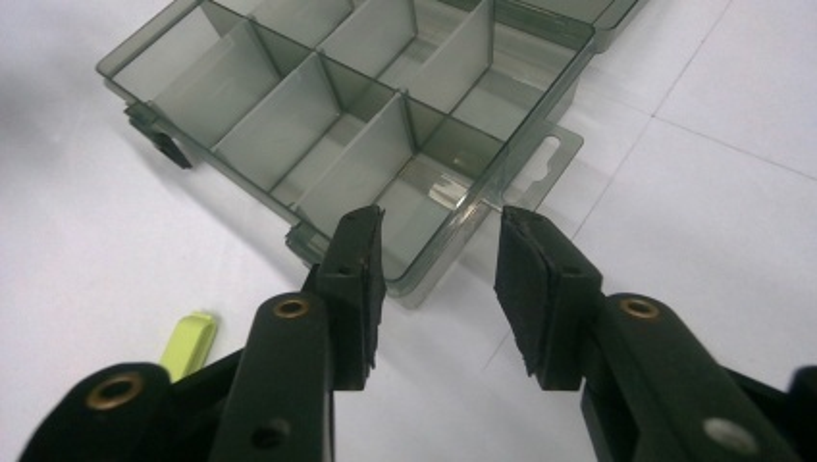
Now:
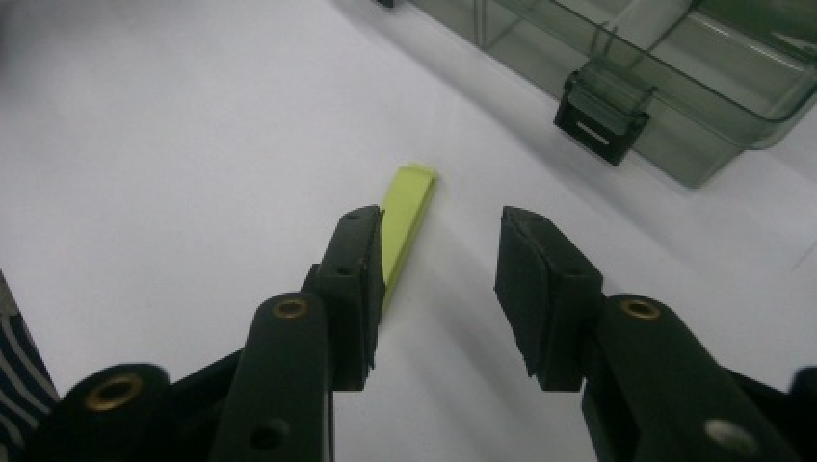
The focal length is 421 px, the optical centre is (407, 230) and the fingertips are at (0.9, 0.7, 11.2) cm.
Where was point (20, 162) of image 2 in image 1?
out of view
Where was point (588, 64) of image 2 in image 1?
[298, 228]
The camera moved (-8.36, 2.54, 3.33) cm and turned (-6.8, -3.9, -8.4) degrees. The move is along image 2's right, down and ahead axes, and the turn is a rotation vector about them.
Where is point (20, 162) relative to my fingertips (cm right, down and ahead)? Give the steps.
Same point in image 1: out of view, so can't triangulate
Depth ≈ 20.2 cm
Right of the camera ≈ -18.8 cm
Down from the camera ≈ -3.3 cm
From the fingertips = (right, down, depth) − fingertips = (-18.8, -3.3, 20.2) − (0.9, 0.7, 11.2) = (-19.7, -4.0, 9.0) cm
Would the fingertips close on that exact spot? no
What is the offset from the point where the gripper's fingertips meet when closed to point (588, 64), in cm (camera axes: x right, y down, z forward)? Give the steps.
Same point in image 1: (298, 228)
Lens distortion: small
Corrected for the turn = (298, 228) rotated by (6.8, 3.9, 8.4) degrees = (332, 165)
Disparity in x = 332 − 588 = -256 px
Pixels from centre = 332 − 407 = -75 px
Depth = (focal length × move right − pixels from centre × move ahead) / disparity = (421 × (-8.36) − (-75) × 3.33) / (-256) = (-3519.56 − (-249.75)) / (-256) = -3269.81 / (-256) = 12.8 cm
Right of the camera = (x − centre x) × depth / focal length = (588 − 407) × 12.8 / 421 = 5.5 cm
Down from the camera = (y − centre y) × depth / focal length = (64 − 230) × 12.8 / 421 = -5.0 cm
From the fingertips = (right, down, depth) − fingertips = (5.5, -5.0, 12.8) − (0.9, 0.7, 11.2) = (4.6, -5.7, 1.6) cm
Would the fingertips close on that exact spot? no
